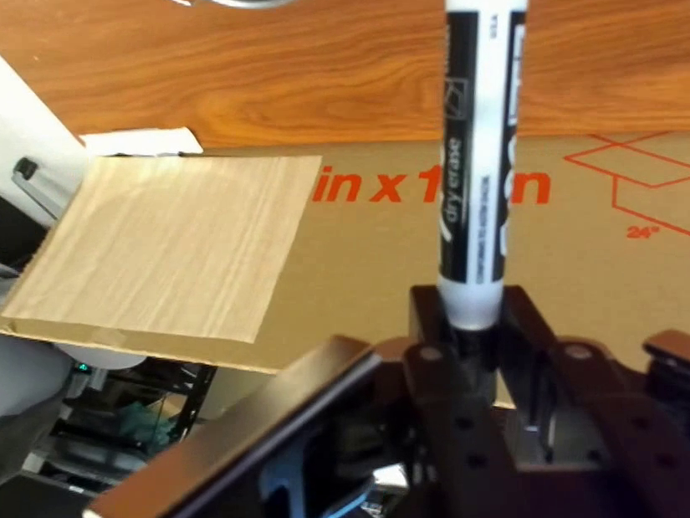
Question: Compute the depth of the point at x=125, y=438 in camera coordinates. In cm, please. Just the number.
Answer: 222.9

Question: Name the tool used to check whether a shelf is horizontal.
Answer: A spirit level.

Question: Give the depth of the point at x=579, y=166 relative to the camera. In cm, please. Just the number.
Answer: 34.8

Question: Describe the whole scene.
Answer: A dark gripper holds a black and white dry erase marker above a flattened piece of brown cardboard with red printing. The cardboard lies on a wood-grain surface, and a pale sheet with a wood-like grain rests on its left side. Some blurry equipment is visible at the lower left.

Question: how far between the pen at x=477, y=148 and the point at x=135, y=421
In cm, please. Just the number.
Answer: 232.7

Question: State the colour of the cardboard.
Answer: The cardboard is brown.

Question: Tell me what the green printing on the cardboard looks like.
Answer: The printing is red, not green.

Question: Estimate the distance between the camera and the pen at x=477, y=148. In cm, please. Just the number.
Answer: 13.5

